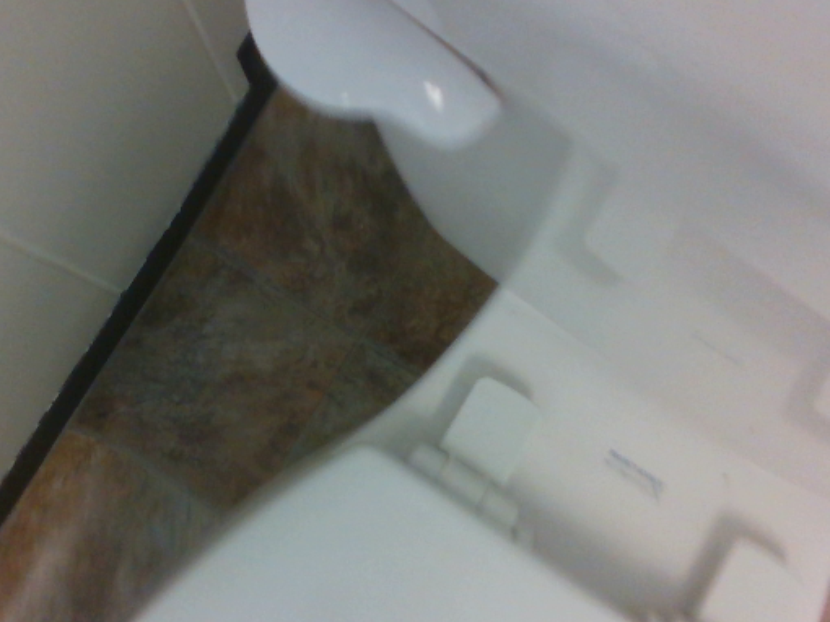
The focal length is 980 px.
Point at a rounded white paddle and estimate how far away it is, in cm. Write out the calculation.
Location: (360, 52)
Edges: (314, 108), (391, 3)
Size in pixels = sqrt((391 - 314)**2 + (108 - 3)**2) = 130 px
Real size ~ 3.2 cm
Depth = focal length * real size / size in pixels = 980 * 3.2 / 130 = 24.1 cm
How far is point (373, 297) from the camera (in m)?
0.829
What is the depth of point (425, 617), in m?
0.423
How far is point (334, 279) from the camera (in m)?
0.834
